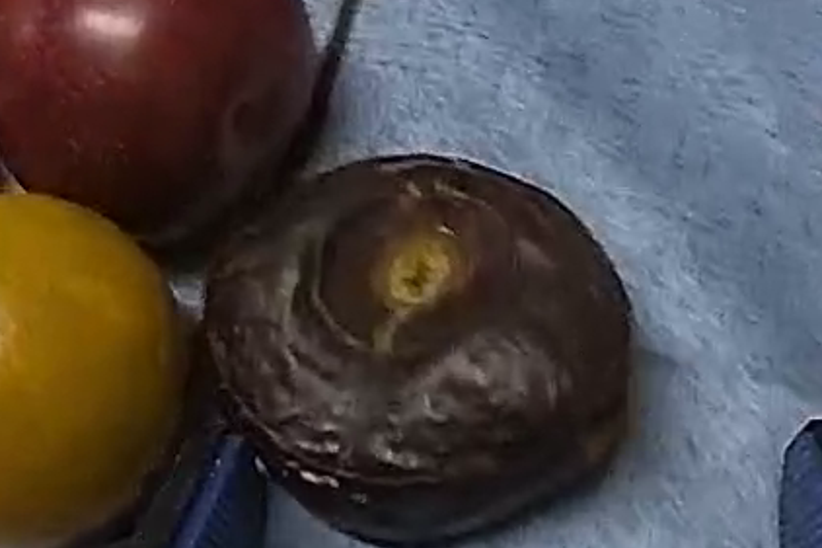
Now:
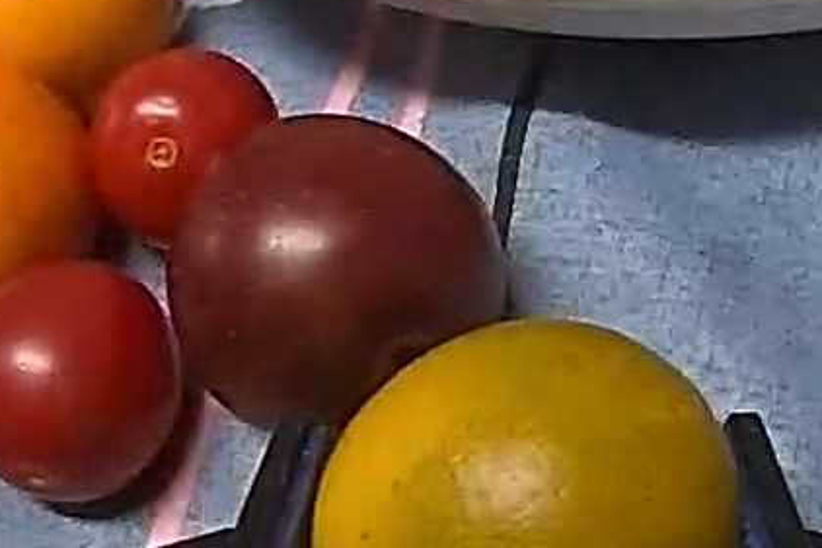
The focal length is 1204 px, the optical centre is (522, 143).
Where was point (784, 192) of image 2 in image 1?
[630, 12]
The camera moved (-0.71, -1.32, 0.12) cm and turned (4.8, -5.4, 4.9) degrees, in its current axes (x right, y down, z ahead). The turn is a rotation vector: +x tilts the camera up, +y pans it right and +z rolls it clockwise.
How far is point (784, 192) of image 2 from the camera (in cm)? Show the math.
In image 1: (630, 12)
Lens distortion: small
Without the rotation = (630, 12) rotated by (-4.8, 5.4, -4.9) degrees = (737, 99)
Parallax in y = 99 - 192 = -93 px
Pixels from centre = 99 - 143 = -44 px
Depth = (focal length * move down - pixels from centre * move ahead) / parallax = (1204 * (-1.32) - (-44) * 0.12) / (-93) = (-1589.28 - (-5.28)) / (-93) = -1584 / (-93) = 17.0 cm
